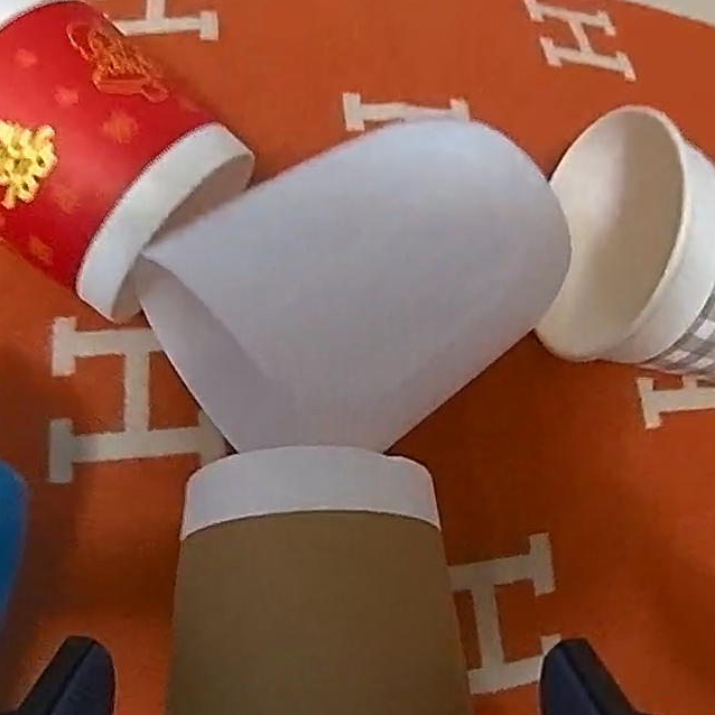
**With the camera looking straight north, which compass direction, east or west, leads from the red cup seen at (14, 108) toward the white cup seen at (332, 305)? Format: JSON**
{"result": "east"}

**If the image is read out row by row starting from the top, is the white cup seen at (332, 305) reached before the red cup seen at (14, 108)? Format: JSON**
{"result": "no"}

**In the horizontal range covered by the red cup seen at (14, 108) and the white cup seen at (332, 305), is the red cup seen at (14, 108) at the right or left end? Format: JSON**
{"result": "left"}

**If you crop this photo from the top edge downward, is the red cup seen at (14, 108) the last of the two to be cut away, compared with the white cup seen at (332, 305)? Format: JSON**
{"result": "no"}

